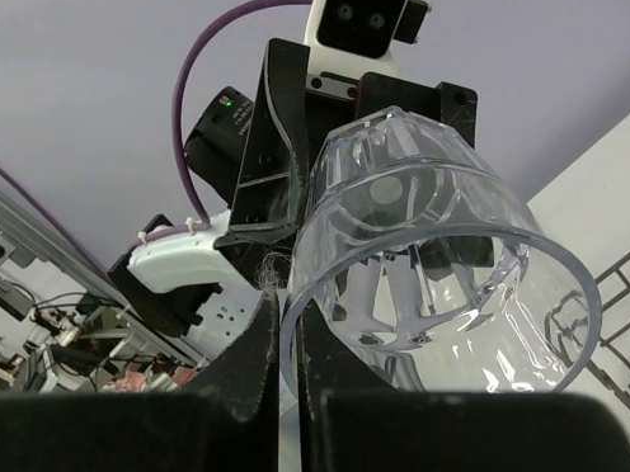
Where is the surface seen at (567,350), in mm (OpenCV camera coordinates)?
(70, 32, 139)

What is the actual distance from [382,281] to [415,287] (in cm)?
1.1

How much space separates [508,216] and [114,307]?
0.856 metres

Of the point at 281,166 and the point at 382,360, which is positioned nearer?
the point at 382,360

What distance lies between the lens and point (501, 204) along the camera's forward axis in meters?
0.130

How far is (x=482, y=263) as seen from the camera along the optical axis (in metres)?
0.161

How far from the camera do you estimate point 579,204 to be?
29.77 inches

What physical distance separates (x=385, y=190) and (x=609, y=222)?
0.678 metres

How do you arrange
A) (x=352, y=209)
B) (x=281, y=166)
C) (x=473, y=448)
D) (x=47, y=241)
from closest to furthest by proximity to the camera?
(x=473, y=448), (x=352, y=209), (x=281, y=166), (x=47, y=241)

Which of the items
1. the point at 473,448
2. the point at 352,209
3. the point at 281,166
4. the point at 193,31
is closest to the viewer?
the point at 473,448

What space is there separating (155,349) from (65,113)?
44.1 centimetres

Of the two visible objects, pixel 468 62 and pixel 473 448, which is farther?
pixel 468 62

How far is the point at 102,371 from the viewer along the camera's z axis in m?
0.884

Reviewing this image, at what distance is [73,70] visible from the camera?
2.419 ft

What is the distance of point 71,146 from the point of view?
77.9 centimetres

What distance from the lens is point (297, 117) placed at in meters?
0.215

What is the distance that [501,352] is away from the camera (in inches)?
5.98

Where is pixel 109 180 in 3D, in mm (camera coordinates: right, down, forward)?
(-340, -92, 807)

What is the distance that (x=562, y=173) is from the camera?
846mm

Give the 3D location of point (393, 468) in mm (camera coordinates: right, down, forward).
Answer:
(5, 15, 31)

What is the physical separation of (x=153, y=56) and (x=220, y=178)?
19.66 inches

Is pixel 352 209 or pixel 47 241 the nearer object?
pixel 352 209

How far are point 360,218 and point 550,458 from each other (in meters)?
0.096
